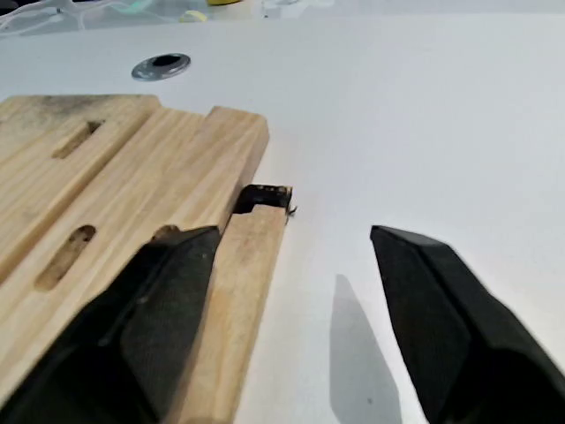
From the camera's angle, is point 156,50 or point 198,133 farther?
point 156,50

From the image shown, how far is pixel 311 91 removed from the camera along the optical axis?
21.4 centimetres

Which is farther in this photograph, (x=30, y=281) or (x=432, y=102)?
(x=432, y=102)

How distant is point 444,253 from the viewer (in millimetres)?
67

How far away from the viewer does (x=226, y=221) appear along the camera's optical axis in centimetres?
12.0

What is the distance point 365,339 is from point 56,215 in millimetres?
145

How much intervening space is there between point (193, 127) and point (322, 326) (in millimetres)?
132

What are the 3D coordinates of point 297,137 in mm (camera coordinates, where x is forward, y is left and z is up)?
(179, -8, 59)

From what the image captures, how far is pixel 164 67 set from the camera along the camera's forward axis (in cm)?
26.8

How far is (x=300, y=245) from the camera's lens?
12.7 centimetres

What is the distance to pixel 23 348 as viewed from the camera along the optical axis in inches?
3.41

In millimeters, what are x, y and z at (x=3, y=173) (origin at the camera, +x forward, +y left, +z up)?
(142, 152, 28)

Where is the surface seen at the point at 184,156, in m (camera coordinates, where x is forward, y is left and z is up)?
(0.143, 0.054, 0.037)

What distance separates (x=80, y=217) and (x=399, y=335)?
13.7 cm

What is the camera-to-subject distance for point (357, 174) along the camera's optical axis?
153 millimetres

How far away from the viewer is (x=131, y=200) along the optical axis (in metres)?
0.126

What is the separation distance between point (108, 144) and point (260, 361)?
0.465 feet

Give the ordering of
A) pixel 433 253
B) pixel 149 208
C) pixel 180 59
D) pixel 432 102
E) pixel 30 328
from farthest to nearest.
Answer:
1. pixel 180 59
2. pixel 432 102
3. pixel 149 208
4. pixel 30 328
5. pixel 433 253

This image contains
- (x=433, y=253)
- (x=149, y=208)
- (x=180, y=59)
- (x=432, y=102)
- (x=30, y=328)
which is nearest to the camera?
(x=433, y=253)

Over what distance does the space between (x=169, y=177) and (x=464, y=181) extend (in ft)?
0.499

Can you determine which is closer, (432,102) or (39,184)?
(39,184)

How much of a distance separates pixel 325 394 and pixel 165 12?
0.560 meters

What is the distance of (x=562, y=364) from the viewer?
0.086m
